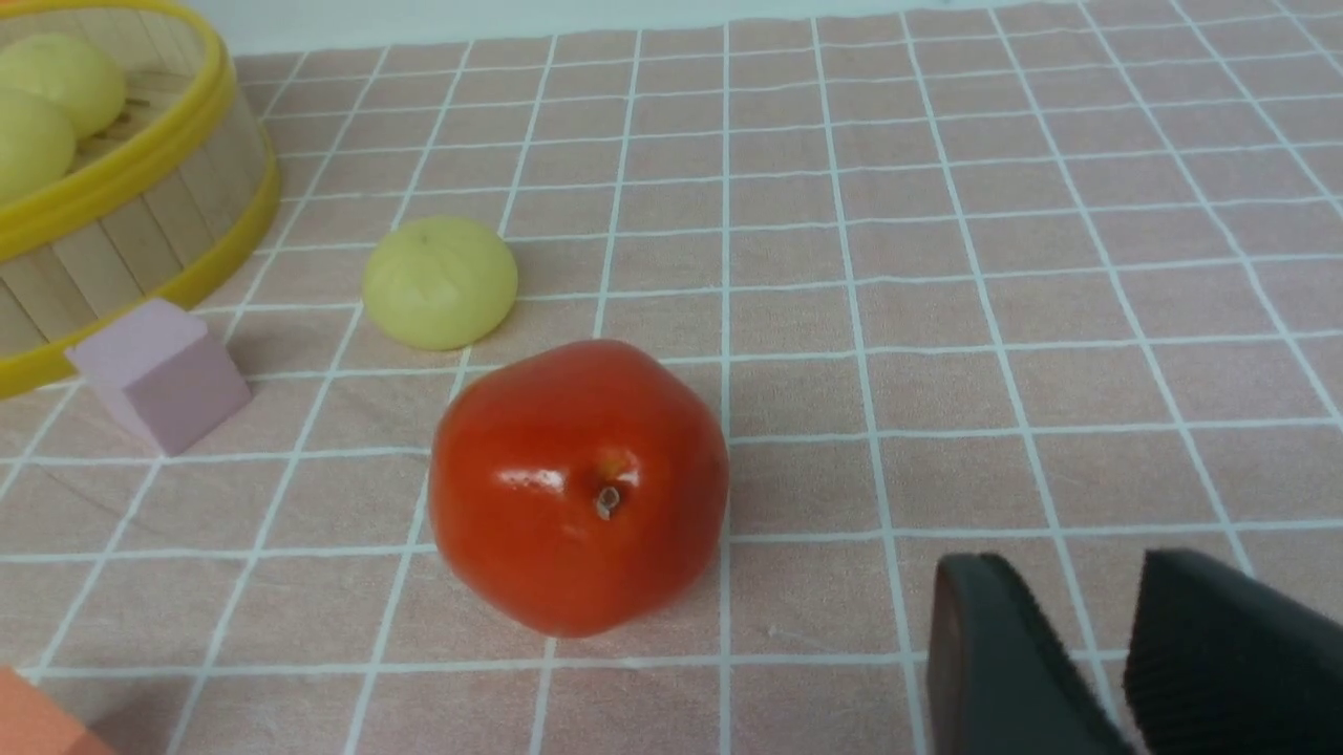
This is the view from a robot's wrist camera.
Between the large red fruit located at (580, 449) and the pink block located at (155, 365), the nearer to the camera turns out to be the large red fruit.
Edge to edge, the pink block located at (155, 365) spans 4.1cm.
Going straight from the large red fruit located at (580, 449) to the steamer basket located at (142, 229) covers 24.0cm.
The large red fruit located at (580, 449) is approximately 7.7cm in width.
